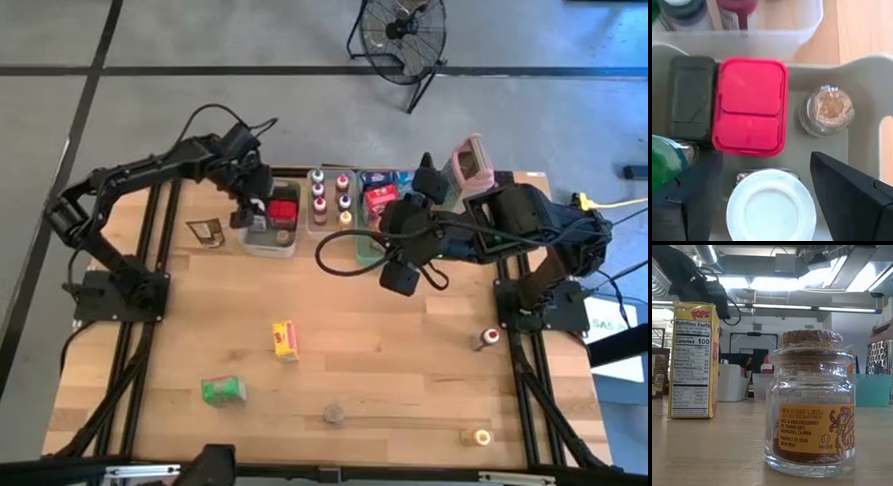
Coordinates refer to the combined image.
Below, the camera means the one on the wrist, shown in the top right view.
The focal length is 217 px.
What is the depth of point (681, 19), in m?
0.170
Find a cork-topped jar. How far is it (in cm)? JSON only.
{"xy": [827, 110], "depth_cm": 16.6}
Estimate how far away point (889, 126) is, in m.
0.221
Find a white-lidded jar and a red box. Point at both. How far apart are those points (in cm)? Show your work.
White-lidded jar: at (766, 205), depth ~ 10.7 cm
Red box: at (749, 104), depth ~ 14.2 cm
Difference in the image plane ~ 5.3 cm
Depth difference = 14.2 - 10.7 = 3.5 cm
Straight-line distance = sqrt(difference in the image plane**2 + depth difference**2) = sqrt(5.3**2 + 3.5**2) = 6.4 cm
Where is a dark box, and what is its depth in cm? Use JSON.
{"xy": [691, 97], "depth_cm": 14.3}
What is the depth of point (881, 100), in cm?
16.7
